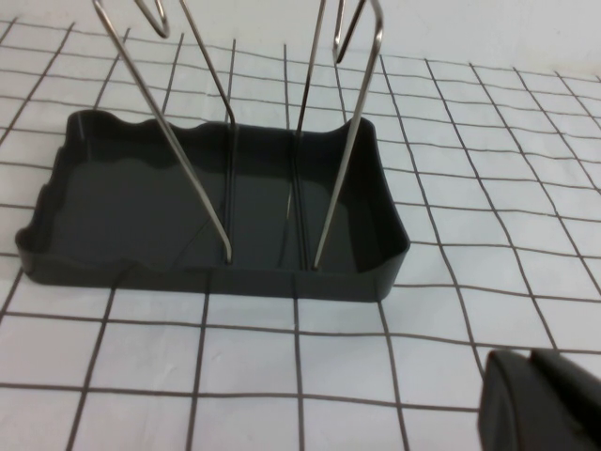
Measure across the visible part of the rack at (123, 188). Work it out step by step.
True size ≈ 21.1 cm
Edges: (60, 150), (377, 150)
Size in pixels = 377 − 60 = 317 px
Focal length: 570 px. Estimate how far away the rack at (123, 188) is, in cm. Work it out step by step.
Depth = focal length × true size ÷ size in pixels = 570 × 21.1 ÷ 317 = 37.9 cm
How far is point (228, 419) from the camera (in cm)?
26.6
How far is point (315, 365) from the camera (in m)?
0.296
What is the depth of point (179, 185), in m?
0.377
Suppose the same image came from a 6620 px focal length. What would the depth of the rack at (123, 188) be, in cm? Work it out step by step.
Depth = focal length × true size ÷ size in pixels = 6620 × 21.1 ÷ 317 = 440.6 cm
